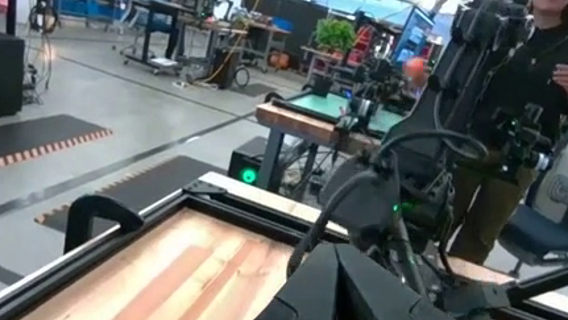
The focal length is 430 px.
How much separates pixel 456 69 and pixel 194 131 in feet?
12.397

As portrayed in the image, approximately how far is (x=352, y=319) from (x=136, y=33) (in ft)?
22.554

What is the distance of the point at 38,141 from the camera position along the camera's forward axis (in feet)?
9.794

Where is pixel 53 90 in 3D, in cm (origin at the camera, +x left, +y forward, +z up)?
(219.2, 417.4, 65.8)

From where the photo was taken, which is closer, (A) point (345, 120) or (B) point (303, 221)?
(B) point (303, 221)

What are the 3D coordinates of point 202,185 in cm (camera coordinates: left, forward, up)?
(14.5, 76.4, -4.5)

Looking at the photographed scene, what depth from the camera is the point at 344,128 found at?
1684 mm

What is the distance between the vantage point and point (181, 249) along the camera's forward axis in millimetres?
590

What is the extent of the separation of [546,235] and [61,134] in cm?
320.7

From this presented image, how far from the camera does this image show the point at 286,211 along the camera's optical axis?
76.8 cm

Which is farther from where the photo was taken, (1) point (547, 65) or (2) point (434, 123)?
(1) point (547, 65)

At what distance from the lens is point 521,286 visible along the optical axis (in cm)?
60.2

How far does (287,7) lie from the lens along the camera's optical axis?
226.26 inches

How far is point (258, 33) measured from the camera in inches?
234.51

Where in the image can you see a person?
(540, 69)

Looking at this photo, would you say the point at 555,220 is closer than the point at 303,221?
No

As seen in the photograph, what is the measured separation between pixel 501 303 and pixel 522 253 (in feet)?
6.553

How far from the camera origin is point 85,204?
570 mm
